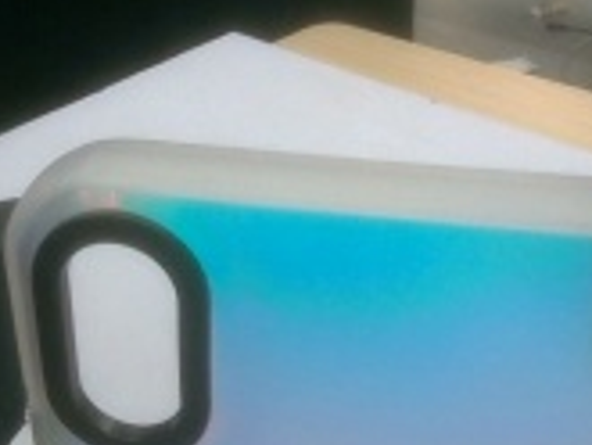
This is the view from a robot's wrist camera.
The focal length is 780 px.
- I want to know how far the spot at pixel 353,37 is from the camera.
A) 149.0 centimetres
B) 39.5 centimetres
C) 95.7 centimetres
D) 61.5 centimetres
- D
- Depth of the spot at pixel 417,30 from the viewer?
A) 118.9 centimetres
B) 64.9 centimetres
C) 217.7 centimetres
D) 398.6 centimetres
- C
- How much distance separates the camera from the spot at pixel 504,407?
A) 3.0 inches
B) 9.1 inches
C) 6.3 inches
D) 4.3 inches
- A
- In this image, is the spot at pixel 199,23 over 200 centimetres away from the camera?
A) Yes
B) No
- B
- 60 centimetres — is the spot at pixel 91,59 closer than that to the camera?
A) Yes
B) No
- B
